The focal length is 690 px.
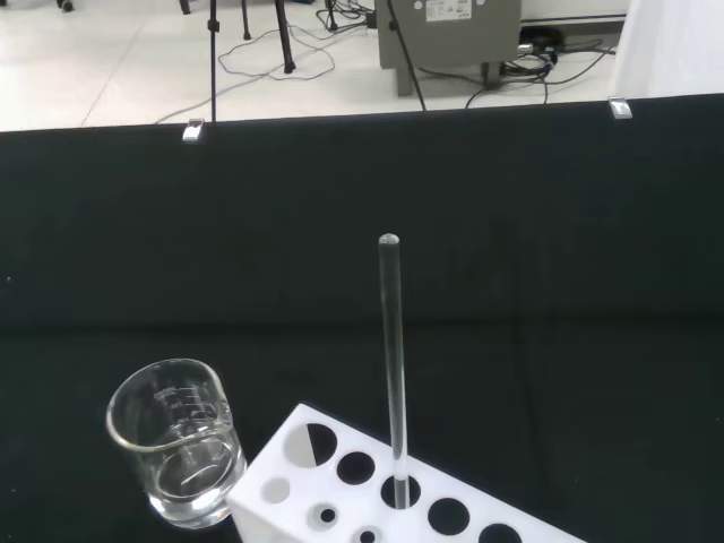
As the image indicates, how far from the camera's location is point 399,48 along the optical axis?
2.210m

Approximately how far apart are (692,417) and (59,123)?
2334mm

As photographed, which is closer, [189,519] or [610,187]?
[189,519]

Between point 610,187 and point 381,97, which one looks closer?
point 610,187

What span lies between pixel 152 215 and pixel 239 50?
215.3cm

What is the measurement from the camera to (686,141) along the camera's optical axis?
0.748 m

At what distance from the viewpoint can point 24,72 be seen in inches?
104.84

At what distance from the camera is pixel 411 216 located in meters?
0.687

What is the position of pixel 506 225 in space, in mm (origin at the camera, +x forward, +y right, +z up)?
(667, 136, 45)

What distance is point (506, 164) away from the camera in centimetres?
74.0

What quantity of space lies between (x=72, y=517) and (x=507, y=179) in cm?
50.1

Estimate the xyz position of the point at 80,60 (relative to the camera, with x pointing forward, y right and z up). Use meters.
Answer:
(2.714, -1.106, 0.827)

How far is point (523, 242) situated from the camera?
64.7 cm

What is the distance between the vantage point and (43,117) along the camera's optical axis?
239.9cm

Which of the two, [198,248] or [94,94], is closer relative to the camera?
[198,248]

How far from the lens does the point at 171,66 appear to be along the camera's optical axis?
262.3 cm

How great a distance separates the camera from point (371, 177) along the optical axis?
742mm

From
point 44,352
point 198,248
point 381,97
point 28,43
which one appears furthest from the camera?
point 28,43

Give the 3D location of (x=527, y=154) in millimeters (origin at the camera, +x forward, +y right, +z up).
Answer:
(752, 176, 129)

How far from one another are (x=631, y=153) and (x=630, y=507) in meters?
0.418

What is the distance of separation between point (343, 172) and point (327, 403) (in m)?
0.308

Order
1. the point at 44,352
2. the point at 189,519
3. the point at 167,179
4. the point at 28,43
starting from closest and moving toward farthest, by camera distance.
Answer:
1. the point at 189,519
2. the point at 44,352
3. the point at 167,179
4. the point at 28,43

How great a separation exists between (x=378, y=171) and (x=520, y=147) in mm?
160
